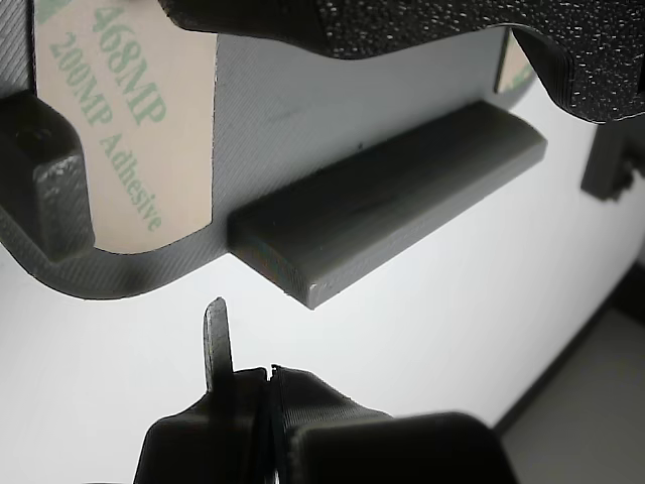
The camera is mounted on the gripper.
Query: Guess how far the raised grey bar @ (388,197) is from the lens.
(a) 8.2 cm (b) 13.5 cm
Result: (b)
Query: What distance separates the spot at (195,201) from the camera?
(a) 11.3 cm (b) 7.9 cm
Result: (a)
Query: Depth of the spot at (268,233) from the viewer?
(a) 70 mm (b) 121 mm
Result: (b)
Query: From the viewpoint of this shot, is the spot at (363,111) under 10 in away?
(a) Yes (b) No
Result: (a)
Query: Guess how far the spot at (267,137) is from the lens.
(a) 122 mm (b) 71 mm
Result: (a)
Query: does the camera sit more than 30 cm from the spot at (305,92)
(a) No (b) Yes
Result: (a)
